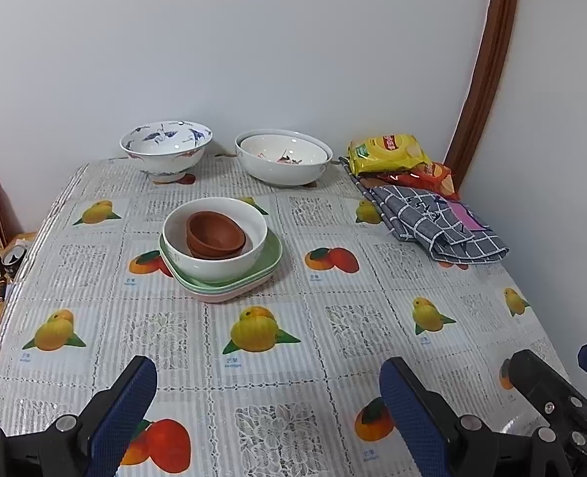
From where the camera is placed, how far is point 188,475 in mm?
193

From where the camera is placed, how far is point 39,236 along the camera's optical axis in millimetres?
372

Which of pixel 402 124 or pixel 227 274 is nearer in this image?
pixel 227 274

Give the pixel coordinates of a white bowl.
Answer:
[219, 262]

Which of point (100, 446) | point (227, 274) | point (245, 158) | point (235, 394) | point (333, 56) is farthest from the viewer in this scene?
point (333, 56)

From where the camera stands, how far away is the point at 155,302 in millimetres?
331

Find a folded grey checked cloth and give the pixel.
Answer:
[436,225]

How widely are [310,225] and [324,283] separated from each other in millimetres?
128

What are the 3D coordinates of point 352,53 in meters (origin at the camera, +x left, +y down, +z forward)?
(-0.141, -0.430, 0.599)

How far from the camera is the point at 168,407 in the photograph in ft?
0.784

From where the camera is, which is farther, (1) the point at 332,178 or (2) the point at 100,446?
(1) the point at 332,178

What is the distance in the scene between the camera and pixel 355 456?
0.769 ft

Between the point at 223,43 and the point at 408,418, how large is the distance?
673 millimetres

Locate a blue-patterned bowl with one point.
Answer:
[166, 148]

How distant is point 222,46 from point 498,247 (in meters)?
0.687

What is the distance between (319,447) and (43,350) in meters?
0.322

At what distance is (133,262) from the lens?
0.372m

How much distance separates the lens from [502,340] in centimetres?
38.7

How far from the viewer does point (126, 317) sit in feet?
1.007

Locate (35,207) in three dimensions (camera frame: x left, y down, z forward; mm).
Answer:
(676, -110, 593)
